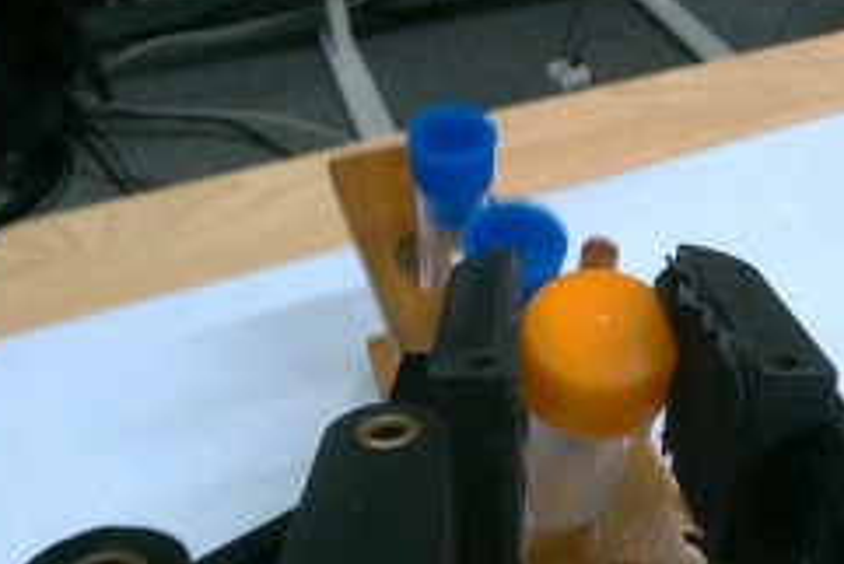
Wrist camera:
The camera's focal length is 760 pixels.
Out of the orange-capped tube seen at (593, 331) and the blue cap seen at (450, 131), which one is the farther away?

the blue cap

Give me the longest visible dimension of the blue cap seen at (450, 131). Use millimetres.

22 millimeters

Looking at the blue cap seen at (450, 131), how wide is it, in millimetres?

15 millimeters

